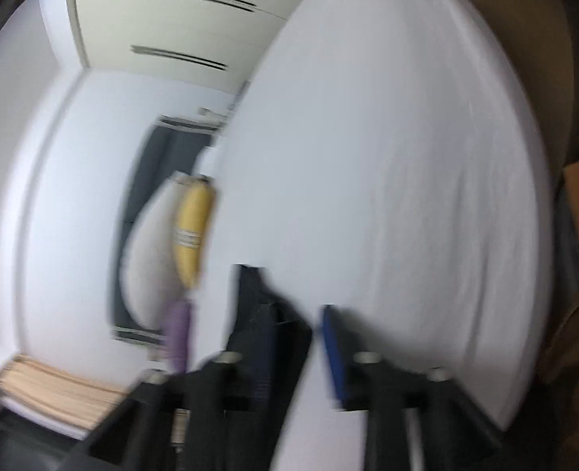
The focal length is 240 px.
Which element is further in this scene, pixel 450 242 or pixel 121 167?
pixel 121 167

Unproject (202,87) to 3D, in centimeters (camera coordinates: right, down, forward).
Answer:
(-96.7, -166.0, 226.9)

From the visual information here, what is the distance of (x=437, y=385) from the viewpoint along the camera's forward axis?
0.192ft

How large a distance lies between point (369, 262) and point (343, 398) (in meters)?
0.124

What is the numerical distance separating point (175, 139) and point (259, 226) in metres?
2.034

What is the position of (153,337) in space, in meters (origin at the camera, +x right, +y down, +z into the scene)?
(-1.188, 0.873, 1.780)

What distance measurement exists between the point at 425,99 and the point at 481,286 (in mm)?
147

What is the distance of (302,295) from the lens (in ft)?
0.795

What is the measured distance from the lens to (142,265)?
48.64 inches

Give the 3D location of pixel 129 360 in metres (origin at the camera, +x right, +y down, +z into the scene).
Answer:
(-1.508, 1.146, 1.738)

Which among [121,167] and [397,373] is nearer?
[397,373]

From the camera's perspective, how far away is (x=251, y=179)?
54.6 cm

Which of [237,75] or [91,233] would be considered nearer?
[91,233]

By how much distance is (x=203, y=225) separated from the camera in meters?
0.938

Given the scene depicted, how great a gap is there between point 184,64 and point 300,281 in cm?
284.8

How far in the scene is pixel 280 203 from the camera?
356mm

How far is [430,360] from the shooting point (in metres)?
0.109

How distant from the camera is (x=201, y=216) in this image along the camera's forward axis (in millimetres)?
936

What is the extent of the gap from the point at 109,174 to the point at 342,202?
2.342 metres

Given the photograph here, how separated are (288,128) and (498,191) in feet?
1.209

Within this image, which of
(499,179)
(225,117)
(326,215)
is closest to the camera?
(499,179)

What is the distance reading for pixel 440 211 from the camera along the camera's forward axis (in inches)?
5.14

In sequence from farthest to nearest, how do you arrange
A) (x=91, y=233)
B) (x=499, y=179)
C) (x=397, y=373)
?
(x=91, y=233), (x=499, y=179), (x=397, y=373)
